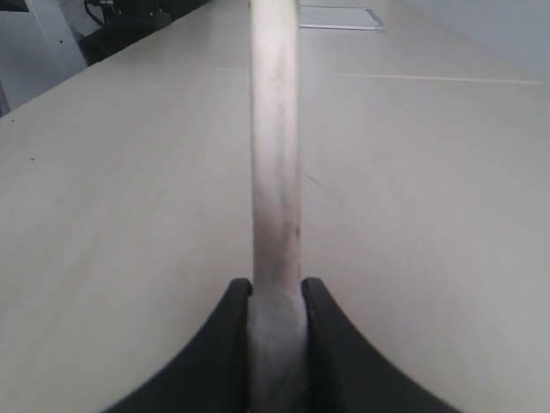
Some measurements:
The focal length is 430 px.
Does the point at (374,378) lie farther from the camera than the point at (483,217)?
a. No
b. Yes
a. No
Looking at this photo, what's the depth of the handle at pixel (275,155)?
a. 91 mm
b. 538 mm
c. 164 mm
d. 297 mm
a. 91 mm
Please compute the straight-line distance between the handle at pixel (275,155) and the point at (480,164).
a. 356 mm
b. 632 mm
a. 356 mm
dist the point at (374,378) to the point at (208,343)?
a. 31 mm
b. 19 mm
a. 31 mm
